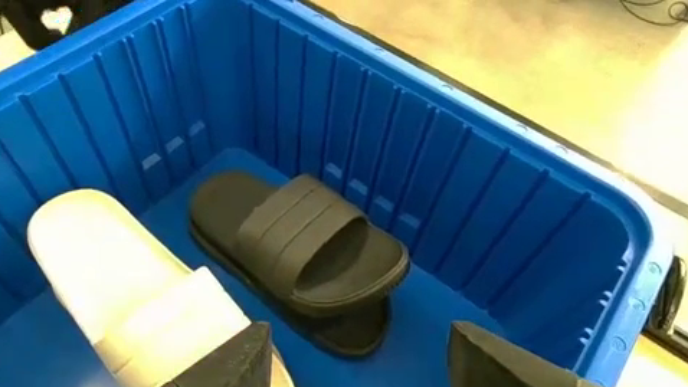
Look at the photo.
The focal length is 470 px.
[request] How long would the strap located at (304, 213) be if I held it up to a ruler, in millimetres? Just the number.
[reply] 91
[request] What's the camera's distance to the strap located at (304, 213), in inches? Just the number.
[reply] 14.2
